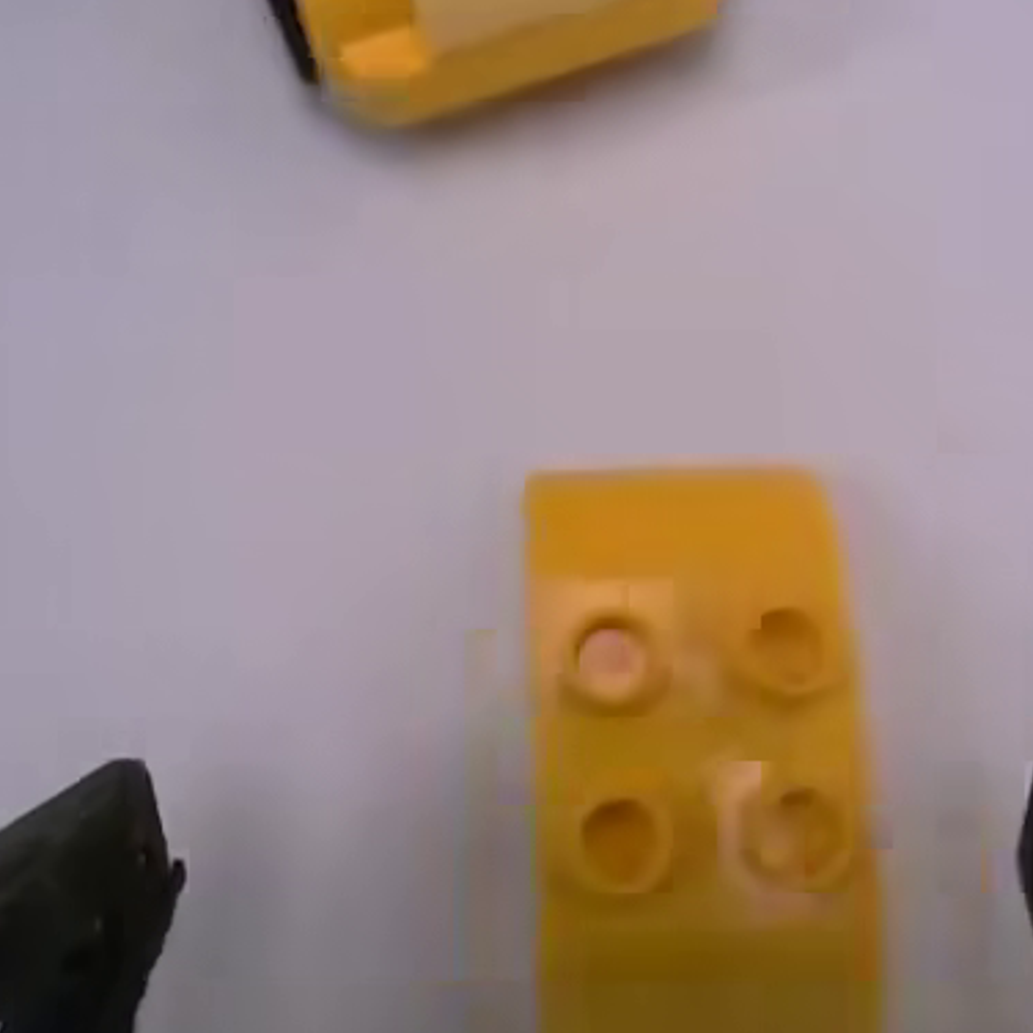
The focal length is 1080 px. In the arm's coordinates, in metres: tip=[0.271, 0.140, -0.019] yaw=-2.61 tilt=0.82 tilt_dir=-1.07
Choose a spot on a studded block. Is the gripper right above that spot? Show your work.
Studded block: at (704, 740)
Where the gripper would land: (596, 817)
Error right in the image ≈ 0.009 m
Error up in the image ≈ 0.006 m
Image right, in the arm's axes = (cos(yaw), sin(yaw)) = (cos(-2.61), sin(-2.61)) = (-0.862, -0.507)
Image up, in the arm's axes = (-sin(yaw), cos(yaw)) = (0.507, -0.862)
Move = error right × image right + error up × image up = 0.009 × (-0.862, -0.507) + 0.006 × (0.507, -0.862) = (-0.005, -0.010) m
New position = tip + move = (0.271, 0.140) + (-0.005, -0.010) = (0.266, 0.130) m
Length of the move = √((-0.005)² + (-0.010)²) = 0.011 m
Lined up (within 0.02 m)? 0.011 < 0.02, so yes
